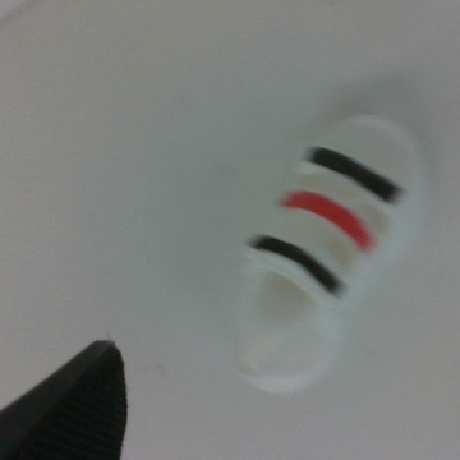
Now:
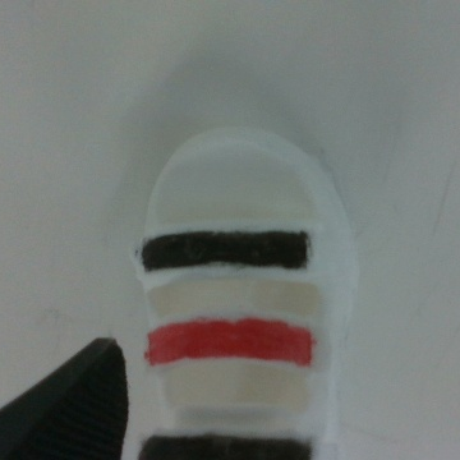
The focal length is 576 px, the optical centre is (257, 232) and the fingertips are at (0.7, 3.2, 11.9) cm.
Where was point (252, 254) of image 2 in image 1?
[367, 181]
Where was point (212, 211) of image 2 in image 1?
[359, 154]
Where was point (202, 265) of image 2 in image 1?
[339, 172]
